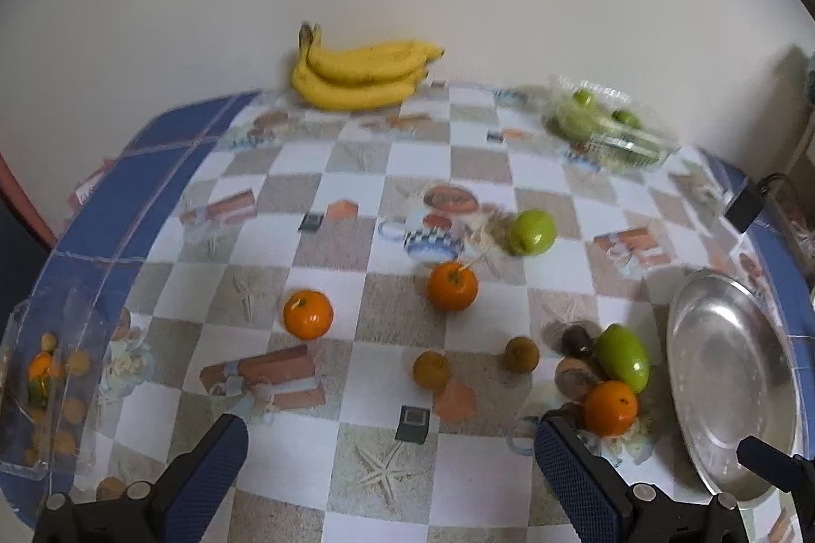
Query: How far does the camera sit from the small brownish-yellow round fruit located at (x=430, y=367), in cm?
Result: 22.0 centimetres.
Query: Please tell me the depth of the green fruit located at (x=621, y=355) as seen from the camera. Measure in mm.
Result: 208 millimetres.
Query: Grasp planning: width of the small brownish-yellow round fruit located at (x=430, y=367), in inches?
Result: 1.0 inches.
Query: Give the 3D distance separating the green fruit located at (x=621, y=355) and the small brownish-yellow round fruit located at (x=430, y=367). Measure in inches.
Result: 5.6 inches.
